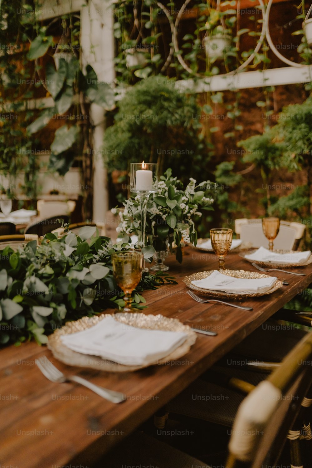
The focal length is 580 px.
Between the spot at pixel x=119, y=365 and the tall glass candle holder at pixel x=143, y=190, which is at greater depth?
A. the spot at pixel x=119, y=365
B. the tall glass candle holder at pixel x=143, y=190
B. the tall glass candle holder at pixel x=143, y=190

What depth would a depth sensor at the camera report for the white folded napkin at pixel x=124, y=342?
A. 4.2 feet
B. 8.4 feet
C. 17.1 feet
A. 4.2 feet

What's the range from the camera to the silver fork at pixel x=63, y=377?
A. 1.4 feet
B. 3.8 feet
C. 2.3 feet
D. 0.8 feet
B. 3.8 feet

How far away does the spot at pixel x=162, y=192 sit from the point where this was shot?
A. 12.0 feet
B. 6.6 feet
B. 6.6 feet

In this picture, how far from the camera is the spot at pixel x=194, y=198?
A. 10.0 feet
B. 6.7 feet
B. 6.7 feet

Camera distance of the amber wine glass at pixel x=128, y=273?
A. 1.4 feet
B. 4.8 feet
C. 8.7 feet
D. 2.6 feet
B. 4.8 feet

how far away is the spot at pixel x=93, y=256 from the camera in this shot
A. 19.2 feet
B. 12.6 feet
C. 8.3 feet
D. 5.5 feet
D. 5.5 feet

Between the tall glass candle holder at pixel x=143, y=190 and the amber wine glass at pixel x=128, y=273, what's the distance?
A. 3.0 feet
B. 1.7 feet
B. 1.7 feet

